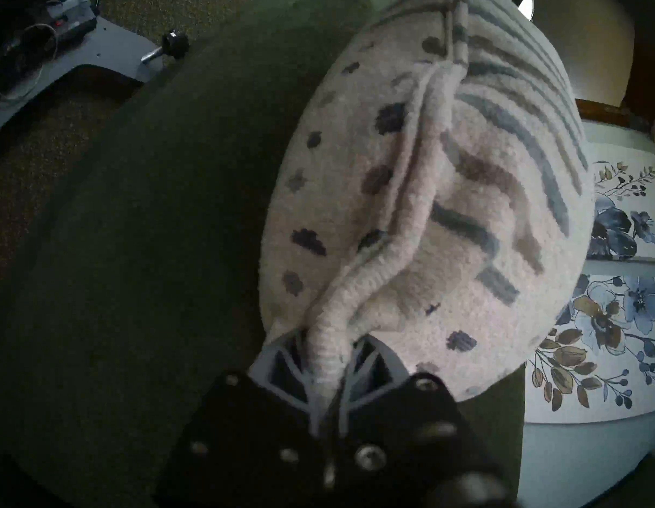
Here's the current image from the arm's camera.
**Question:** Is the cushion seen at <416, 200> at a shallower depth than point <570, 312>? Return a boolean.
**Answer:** true

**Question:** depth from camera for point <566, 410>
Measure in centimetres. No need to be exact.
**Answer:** ~74 centimetres

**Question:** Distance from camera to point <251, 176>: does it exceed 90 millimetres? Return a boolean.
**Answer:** true

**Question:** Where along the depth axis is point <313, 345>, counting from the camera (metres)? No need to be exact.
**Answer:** ~0.09 metres

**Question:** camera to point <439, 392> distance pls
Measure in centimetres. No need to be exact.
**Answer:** ~7 centimetres

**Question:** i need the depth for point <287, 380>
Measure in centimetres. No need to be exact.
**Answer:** ~8 centimetres

